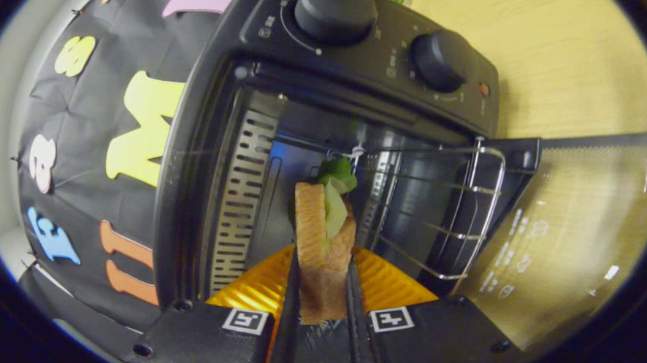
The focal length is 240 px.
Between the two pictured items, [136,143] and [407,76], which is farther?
[136,143]

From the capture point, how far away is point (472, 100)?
9.5 cm

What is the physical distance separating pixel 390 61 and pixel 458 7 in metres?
0.225

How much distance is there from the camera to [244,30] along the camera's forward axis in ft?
0.207

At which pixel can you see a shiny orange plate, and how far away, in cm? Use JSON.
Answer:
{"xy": [389, 286], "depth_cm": 9.4}

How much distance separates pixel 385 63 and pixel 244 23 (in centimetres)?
5.8

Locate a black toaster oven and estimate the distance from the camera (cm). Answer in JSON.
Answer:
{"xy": [258, 71], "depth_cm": 7.1}

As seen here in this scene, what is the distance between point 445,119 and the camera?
9.4 centimetres

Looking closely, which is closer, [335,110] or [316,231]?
[335,110]

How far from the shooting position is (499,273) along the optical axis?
0.111 meters

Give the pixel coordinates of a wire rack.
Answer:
[455, 209]

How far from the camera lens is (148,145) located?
17.95 inches

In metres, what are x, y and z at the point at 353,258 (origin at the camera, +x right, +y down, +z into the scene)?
(0.016, 0.049, 0.123)

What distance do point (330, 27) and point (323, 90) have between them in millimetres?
27

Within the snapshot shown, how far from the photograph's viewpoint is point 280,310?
7.7cm

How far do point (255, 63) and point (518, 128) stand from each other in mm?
161

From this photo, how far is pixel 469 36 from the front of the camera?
150mm

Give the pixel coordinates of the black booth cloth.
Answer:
(90, 107)

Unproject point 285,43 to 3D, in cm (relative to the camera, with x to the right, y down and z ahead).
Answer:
(-1.3, -5.5, 6.8)

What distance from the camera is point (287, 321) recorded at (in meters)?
0.070

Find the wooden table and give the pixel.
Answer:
(542, 34)

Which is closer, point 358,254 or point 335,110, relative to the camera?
point 335,110
